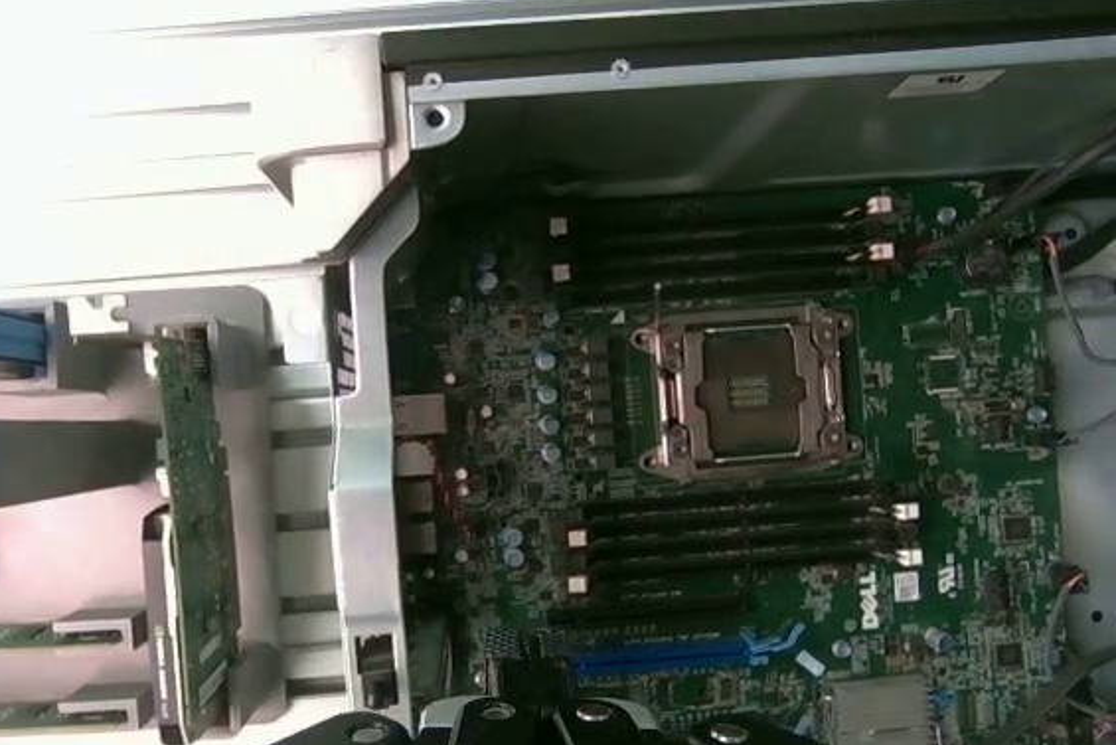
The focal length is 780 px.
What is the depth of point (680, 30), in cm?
20.6
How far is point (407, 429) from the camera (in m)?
0.325
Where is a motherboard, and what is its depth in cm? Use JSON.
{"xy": [727, 443], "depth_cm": 35.3}
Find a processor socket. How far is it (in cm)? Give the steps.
Location: (749, 380)
Edges: (658, 398), (841, 386)
Size in pixels = sqrt((841 - 658)^2 + (398 - 386)^2) = 183 px
True size ≈ 8.4 cm
Depth = focal length * true size / size in pixels = 780 * 8.4 / 183 = 35.8 cm
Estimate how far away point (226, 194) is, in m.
0.372
